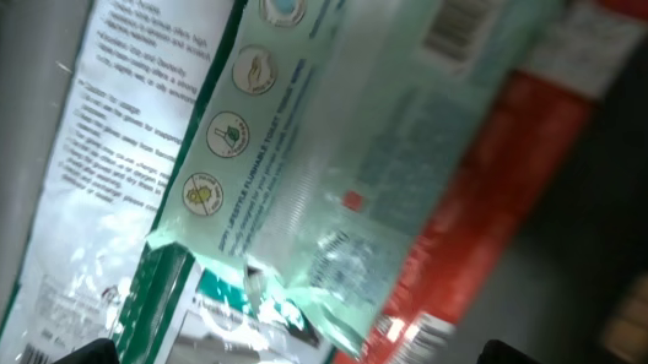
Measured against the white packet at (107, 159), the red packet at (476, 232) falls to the right in the image.
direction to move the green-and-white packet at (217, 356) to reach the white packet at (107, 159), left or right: left
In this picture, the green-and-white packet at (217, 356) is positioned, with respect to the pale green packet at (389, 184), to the left.
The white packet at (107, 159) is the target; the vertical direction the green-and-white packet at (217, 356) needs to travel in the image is up.
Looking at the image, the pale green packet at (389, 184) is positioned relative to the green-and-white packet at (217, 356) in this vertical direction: up.
